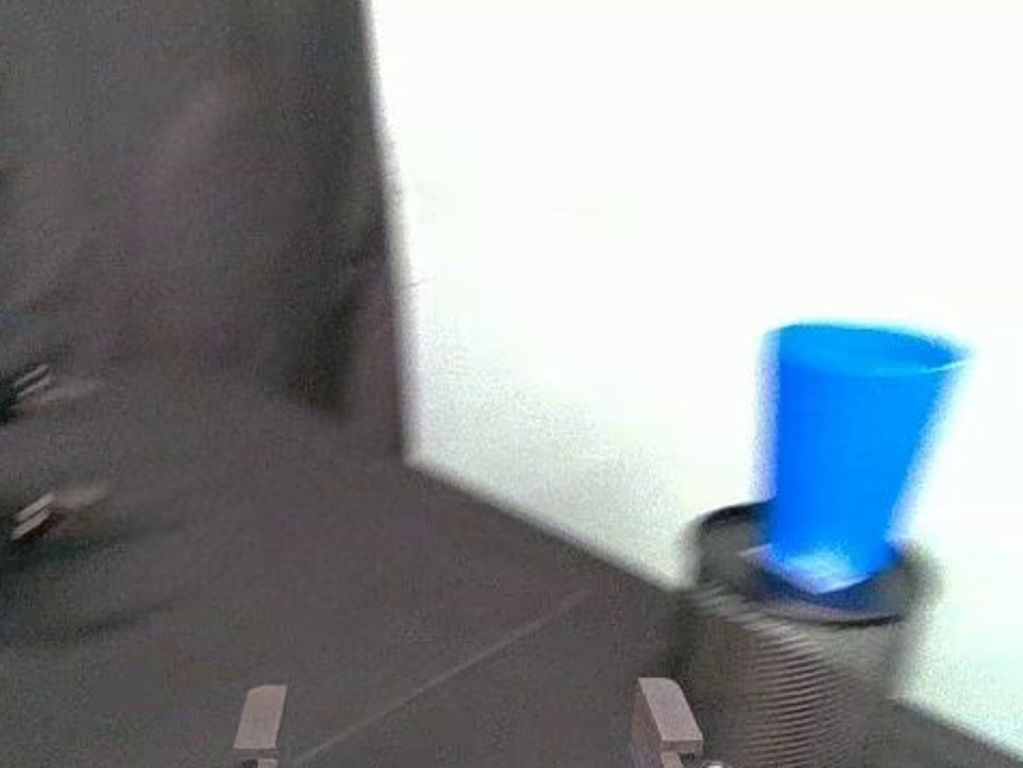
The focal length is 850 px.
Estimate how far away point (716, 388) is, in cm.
72.2
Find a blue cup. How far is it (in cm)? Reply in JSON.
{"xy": [858, 388], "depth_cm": 27.0}
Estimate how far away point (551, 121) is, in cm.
79.7
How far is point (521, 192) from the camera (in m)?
0.852
